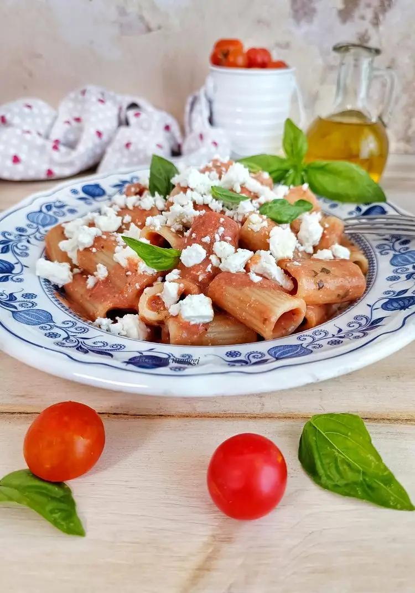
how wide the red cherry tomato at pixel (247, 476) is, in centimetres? 3
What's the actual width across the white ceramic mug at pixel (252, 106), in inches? 3
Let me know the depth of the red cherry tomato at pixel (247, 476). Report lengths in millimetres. 322
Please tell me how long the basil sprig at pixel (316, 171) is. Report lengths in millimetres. 91
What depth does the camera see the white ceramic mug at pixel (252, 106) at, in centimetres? 61
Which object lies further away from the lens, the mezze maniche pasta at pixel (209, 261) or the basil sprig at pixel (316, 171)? basil sprig
